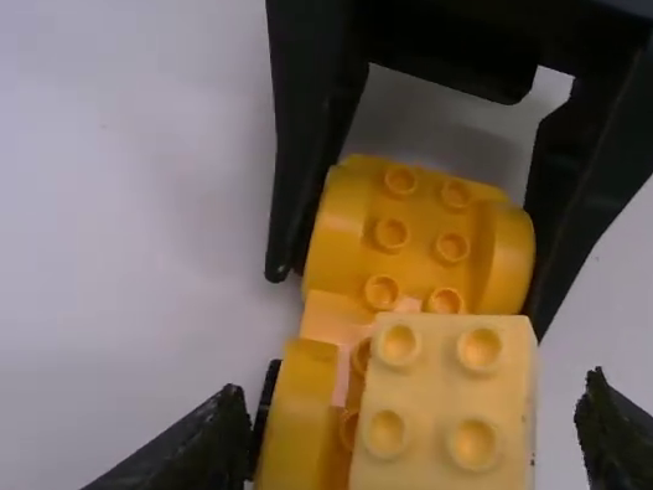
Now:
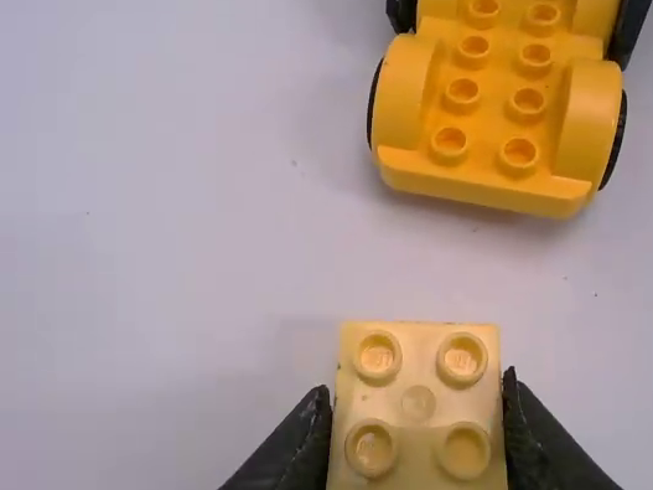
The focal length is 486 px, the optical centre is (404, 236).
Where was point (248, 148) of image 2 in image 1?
[55, 418]
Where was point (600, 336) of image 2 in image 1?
out of view
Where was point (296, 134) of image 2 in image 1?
[124, 391]
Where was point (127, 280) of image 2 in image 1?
out of view
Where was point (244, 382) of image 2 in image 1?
out of view
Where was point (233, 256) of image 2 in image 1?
out of view
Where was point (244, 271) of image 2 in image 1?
out of view
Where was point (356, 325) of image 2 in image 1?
out of view
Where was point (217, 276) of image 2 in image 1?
out of view
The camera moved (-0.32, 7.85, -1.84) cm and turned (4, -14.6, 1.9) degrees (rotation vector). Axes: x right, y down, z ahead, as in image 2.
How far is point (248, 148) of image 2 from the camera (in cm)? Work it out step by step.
Same point in image 1: (55, 418)
Lens distortion: small
With the camera's turn undone = (55, 418) rotated by (-4, 14.6, -1.9) degrees = (216, 439)
Shift in y = 439 - 148 = 291 px
Pixels from centre = 439 - 236 = 203 px
Depth = (focal length × move down - pixels from centre × move ahead) / shift = (486 × 7.85 - 203 × (-1.84)) / 291 = (3815.1 - (-373.52)) / 291 = 4188.62 / 291 = 14.4 cm
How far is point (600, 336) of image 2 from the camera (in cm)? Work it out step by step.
Same point in image 1: out of view, so can't triangulate
Depth by eye ≈ 11.8 cm
